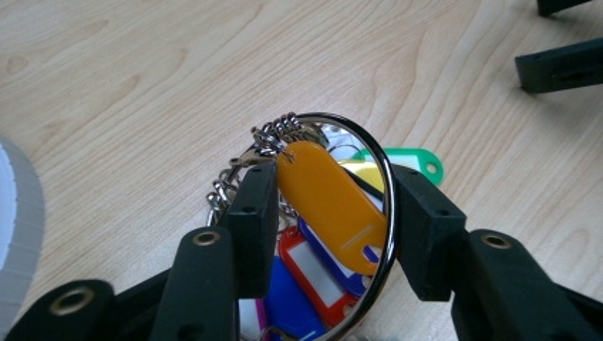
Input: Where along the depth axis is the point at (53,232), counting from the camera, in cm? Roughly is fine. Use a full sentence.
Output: From where the picture was taken, the point at (53,232) is about 14 centimetres away.
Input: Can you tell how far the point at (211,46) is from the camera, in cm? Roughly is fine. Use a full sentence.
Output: The point at (211,46) lies at roughly 19 centimetres from the camera.
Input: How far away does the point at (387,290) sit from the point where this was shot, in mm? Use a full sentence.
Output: The point at (387,290) appears at a camera distance of 130 millimetres.
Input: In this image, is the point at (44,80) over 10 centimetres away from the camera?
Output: yep
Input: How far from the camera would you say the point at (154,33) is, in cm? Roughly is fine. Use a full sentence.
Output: The z-distance from the camera to the point at (154,33) is 20 centimetres.
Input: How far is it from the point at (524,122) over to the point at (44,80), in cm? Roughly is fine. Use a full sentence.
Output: Measured point to point, the point at (524,122) and the point at (44,80) are 28 centimetres apart.
